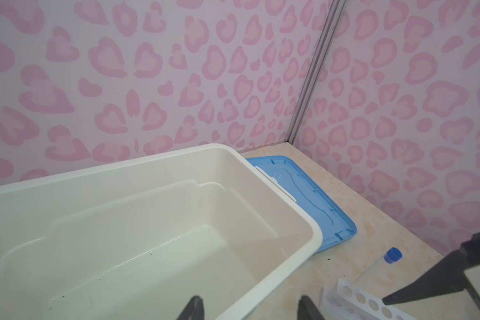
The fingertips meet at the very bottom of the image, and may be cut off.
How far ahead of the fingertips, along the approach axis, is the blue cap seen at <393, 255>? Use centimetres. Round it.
16 cm.

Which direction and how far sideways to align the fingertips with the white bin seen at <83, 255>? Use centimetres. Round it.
Left: 23 cm.

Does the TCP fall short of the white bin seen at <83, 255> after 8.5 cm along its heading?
Yes.

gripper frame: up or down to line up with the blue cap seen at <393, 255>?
Down.

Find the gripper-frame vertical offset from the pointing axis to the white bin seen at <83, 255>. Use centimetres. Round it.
Down: 13 cm.

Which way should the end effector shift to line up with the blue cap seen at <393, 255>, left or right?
Right.

